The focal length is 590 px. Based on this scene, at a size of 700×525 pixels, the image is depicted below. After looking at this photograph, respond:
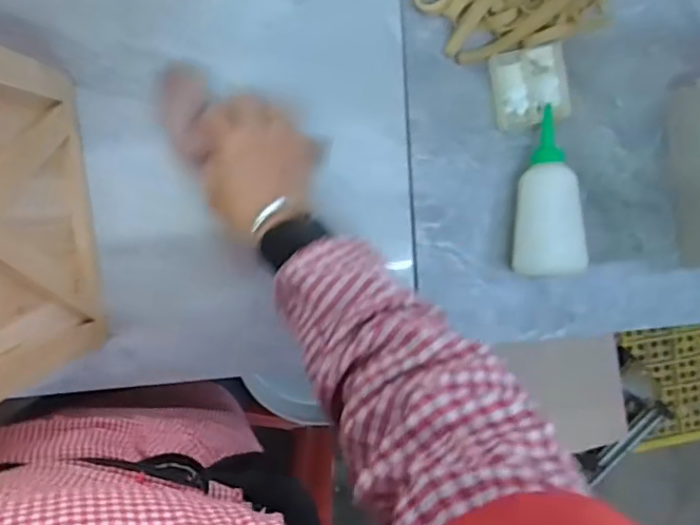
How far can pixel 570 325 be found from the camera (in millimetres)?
611

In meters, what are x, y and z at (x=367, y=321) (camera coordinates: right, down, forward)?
(0.011, 0.037, 0.368)

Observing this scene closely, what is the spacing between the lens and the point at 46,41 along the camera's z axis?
51.9cm

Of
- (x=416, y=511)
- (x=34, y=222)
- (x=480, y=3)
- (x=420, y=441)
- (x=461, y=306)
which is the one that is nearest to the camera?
(x=416, y=511)

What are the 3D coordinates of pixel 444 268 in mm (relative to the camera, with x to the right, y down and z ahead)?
(93, 6, 583)

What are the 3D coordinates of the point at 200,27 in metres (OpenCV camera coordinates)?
(-0.140, -0.220, 0.547)

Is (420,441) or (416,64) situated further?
(416,64)

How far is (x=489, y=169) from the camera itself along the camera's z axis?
1.903 feet

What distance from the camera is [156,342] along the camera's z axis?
57.0 centimetres

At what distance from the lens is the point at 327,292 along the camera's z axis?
0.385 meters

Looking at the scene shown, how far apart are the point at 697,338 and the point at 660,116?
0.664m

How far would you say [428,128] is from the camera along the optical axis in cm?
56.2

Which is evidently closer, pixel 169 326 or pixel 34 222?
pixel 34 222

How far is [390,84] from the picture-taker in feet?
1.856

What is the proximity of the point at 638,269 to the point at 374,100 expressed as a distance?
32.1 cm

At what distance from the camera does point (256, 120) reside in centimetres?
48.8

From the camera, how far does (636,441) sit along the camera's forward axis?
1.077m

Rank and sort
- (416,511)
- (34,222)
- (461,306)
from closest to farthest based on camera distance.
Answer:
1. (416,511)
2. (34,222)
3. (461,306)

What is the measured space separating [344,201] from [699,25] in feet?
1.282

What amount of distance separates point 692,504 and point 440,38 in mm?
1535

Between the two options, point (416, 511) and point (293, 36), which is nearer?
point (416, 511)

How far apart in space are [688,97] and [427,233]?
0.271 metres

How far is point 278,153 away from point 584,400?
520 mm
